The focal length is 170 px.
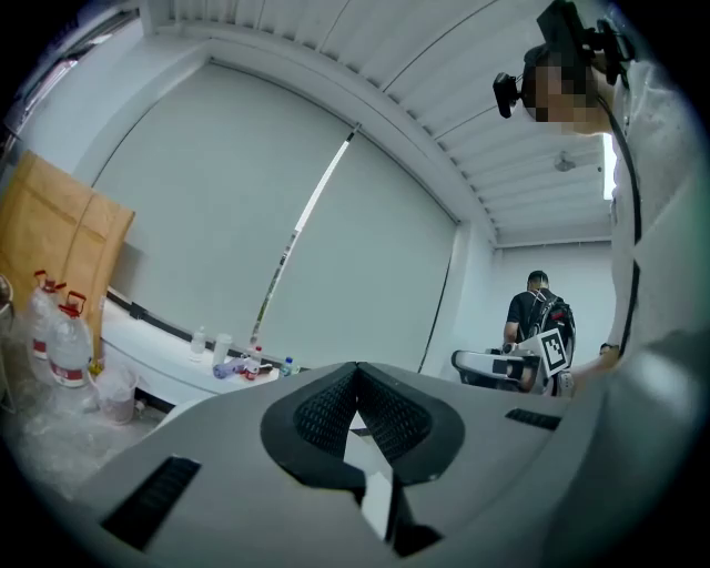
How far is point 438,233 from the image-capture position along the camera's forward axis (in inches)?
78.65

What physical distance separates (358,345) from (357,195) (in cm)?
132.9

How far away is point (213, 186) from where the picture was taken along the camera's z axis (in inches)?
33.00

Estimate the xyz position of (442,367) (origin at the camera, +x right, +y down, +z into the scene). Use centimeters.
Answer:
(100.8, 101.0, 169.8)

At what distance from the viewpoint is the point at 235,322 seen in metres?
0.94

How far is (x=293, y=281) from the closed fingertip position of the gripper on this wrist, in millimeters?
1123

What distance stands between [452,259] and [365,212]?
1.48 metres

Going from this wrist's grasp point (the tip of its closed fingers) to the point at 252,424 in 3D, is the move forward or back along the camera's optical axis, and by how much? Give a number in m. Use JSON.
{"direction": "back", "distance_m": 0.062}

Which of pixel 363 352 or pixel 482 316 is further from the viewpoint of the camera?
pixel 482 316

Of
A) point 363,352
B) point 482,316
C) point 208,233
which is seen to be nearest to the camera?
point 208,233

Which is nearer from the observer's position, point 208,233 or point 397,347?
point 208,233

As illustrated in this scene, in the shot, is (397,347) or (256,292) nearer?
(256,292)

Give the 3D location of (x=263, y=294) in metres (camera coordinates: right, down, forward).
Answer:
(-0.618, 0.088, 1.038)

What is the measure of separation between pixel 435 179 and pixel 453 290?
4.688 ft

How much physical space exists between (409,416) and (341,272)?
50.23 inches

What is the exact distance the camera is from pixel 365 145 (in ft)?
4.71

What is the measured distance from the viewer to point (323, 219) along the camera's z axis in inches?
48.88

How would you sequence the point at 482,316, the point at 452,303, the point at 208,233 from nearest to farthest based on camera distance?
1. the point at 208,233
2. the point at 452,303
3. the point at 482,316

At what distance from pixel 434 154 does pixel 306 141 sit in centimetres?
136.3

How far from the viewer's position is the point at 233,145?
0.87 metres

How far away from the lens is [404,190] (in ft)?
5.55

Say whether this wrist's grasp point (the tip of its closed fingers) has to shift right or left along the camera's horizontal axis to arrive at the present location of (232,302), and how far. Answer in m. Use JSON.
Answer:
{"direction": "left", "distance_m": 0.805}

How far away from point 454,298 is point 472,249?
0.79m

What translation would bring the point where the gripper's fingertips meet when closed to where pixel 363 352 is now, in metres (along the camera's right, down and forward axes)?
(0.061, 0.585, 1.325)

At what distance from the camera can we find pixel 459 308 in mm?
1852

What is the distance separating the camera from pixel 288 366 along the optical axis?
2.968ft

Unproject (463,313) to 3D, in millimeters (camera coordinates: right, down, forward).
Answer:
(1371, 409, 1901)
